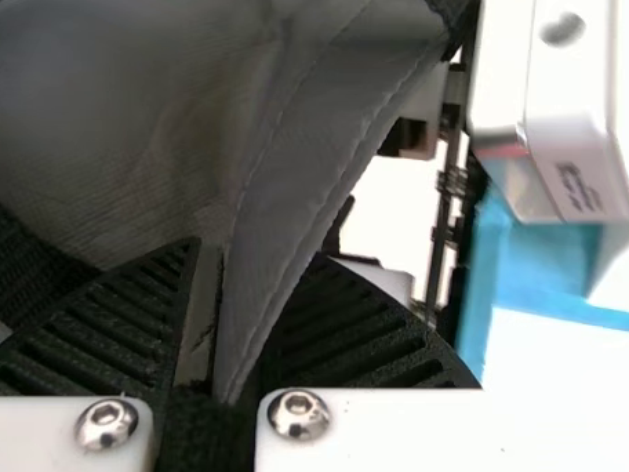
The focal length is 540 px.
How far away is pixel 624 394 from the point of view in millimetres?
456

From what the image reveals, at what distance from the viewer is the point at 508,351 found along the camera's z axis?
41.1 centimetres

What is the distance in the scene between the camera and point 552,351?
43.0cm

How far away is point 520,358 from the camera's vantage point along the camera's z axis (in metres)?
0.416

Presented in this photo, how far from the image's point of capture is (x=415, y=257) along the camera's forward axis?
15.22 inches

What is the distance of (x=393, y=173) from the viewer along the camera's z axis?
389 millimetres

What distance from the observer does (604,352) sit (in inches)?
17.89

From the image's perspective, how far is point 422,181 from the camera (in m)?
0.399

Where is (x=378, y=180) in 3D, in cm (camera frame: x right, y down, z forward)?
(4.4, -4.0, 38.2)

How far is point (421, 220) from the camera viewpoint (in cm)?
39.3
